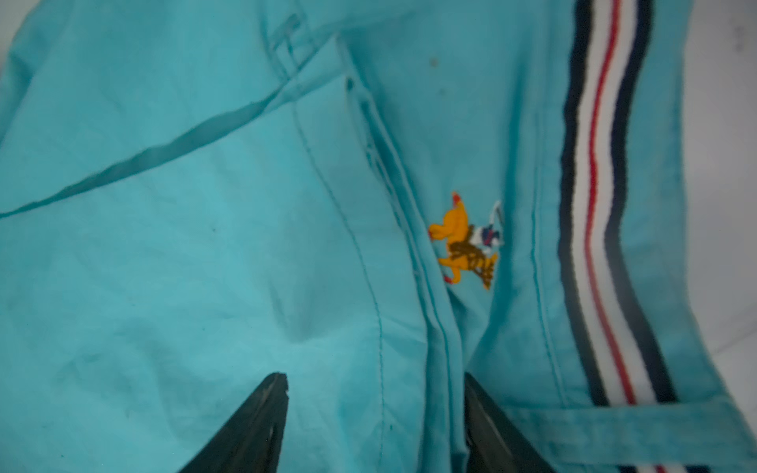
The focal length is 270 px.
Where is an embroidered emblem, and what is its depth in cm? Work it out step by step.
Pixel: (474, 242)
Edges: (429, 233), (498, 247)
Size in the image = sqrt((498 - 429)^2 + (247 - 233)^2) = 70 px
Physical size ≈ 2.0 cm
Distance = focal length * physical size / size in the image = 270 * 2.0 / 70 = 7.7 cm
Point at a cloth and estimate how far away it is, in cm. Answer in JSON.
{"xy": [306, 243], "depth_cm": 9.1}
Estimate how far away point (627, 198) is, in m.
0.068
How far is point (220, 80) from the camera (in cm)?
8.2
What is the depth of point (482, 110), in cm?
6.9
